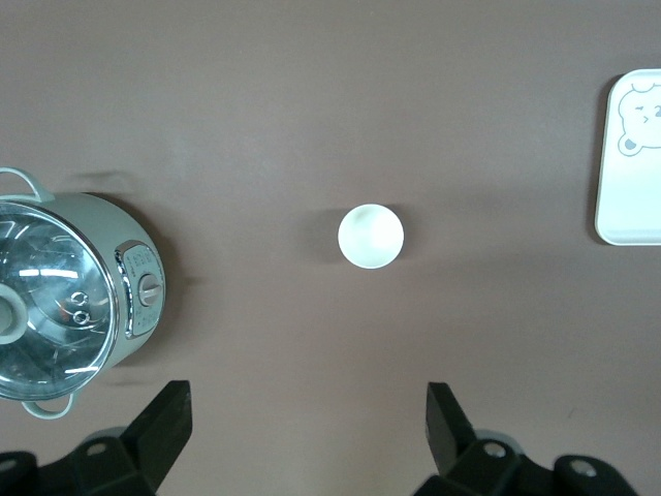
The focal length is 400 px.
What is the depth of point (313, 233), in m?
0.563
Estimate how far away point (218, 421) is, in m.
0.624
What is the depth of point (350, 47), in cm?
51.7
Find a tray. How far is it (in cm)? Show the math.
Position in the image: (630, 176)
Endpoints: (627, 73), (627, 245)
Apparent size = 245 - 73 = 172 px
Real size: about 21.9 cm
Depth = focal length * real size / apparent size = 400 * 21.9 / 172 = 50.9 cm
